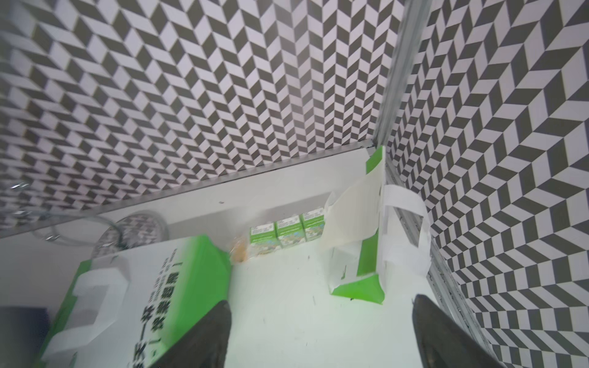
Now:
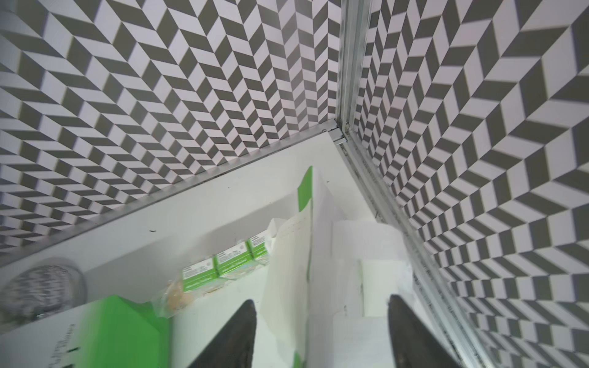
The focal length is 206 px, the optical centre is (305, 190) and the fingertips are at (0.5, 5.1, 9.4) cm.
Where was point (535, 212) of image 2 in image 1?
[527, 212]
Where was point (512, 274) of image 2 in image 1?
[510, 268]
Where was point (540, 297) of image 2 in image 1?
[531, 285]
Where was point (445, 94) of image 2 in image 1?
[465, 125]
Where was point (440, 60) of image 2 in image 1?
[463, 101]
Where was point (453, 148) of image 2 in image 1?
[469, 165]
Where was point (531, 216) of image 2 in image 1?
[524, 216]
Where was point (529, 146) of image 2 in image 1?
[521, 163]
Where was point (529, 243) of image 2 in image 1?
[523, 239]
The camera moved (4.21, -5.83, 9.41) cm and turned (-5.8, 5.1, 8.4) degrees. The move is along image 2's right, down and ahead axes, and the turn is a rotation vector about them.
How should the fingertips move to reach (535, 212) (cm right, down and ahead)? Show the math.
In image 1: (527, 212)
Lens distortion: small
Corrected for the turn = (527, 212) rotated by (5.8, -5.1, -8.4) degrees = (490, 162)
Parallax in y = 162 − 212 = -50 px
Pixels from centre = 162 − 190 = -28 px
Depth = (focal length × move down − pixels from centre × move ahead) / parallax = (206 × (-5.83) − (-28) × 9.41) / (-50) = (-1200.98 − (-263.48)) / (-50) = -937.5 / (-50) = 18.8 cm
Right of the camera ≈ 21.0 cm
Down from the camera ≈ 1.8 cm
From the fingertips = (right, down, depth) − fingertips = (21.0, 1.8, 18.8) − (0.5, 5.1, 9.4) = (20.5, -3.3, 9.4) cm
Between the fingers? no
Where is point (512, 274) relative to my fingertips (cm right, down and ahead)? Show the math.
In image 1: (510, 268)
Lens distortion: small
Corrected for the turn = (510, 268) rotated by (5.8, -5.1, -8.4) degrees = (479, 214)
Parallax in y = 214 − 274 = -60 px
Pixels from centre = 214 − 190 = 24 px
Depth = (focal length × move down − pixels from centre × move ahead) / parallax = (206 × (-5.83) − 24 × 9.41) / (-60) = (-1200.98 − 225.84) / (-60) = -1426.82 / (-60) = 23.8 cm
Right of the camera ≈ 23.9 cm
Down from the camera ≈ 9.0 cm
From the fingertips = (right, down, depth) − fingertips = (23.9, 9.0, 23.8) − (0.5, 5.1, 9.4) = (23.4, 3.9, 14.4) cm
Between the fingers? no
